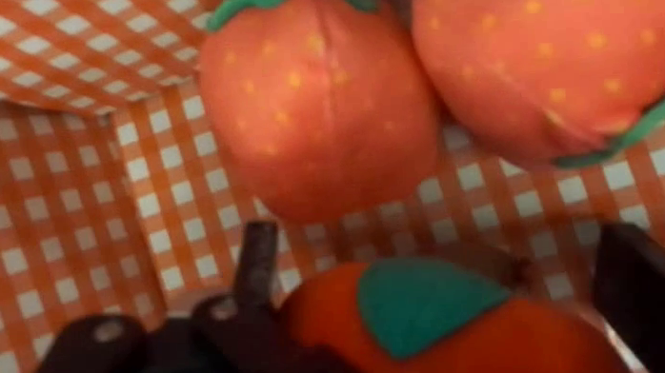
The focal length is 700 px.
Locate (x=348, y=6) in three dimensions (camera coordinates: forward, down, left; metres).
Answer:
(0.152, -0.040, -0.003)

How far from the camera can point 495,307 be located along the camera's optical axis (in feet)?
0.424

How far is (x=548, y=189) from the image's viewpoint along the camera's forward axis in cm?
17.8

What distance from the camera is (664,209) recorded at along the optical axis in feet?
0.568

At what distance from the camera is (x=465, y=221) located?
18.4 cm

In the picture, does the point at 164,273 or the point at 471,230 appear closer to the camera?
the point at 471,230

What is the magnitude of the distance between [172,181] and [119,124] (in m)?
0.025

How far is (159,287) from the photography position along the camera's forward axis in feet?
0.684

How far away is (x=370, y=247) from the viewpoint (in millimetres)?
191

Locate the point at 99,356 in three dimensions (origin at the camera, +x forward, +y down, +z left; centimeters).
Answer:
(10.5, 2.6, 3.5)

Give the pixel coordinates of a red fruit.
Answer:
(529, 363)

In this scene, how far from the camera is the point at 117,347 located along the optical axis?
4.22 inches

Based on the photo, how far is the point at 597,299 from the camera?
15.5 centimetres

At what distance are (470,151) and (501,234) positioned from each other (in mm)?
23

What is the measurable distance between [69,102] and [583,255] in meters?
0.142

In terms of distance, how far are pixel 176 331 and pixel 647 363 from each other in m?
0.089
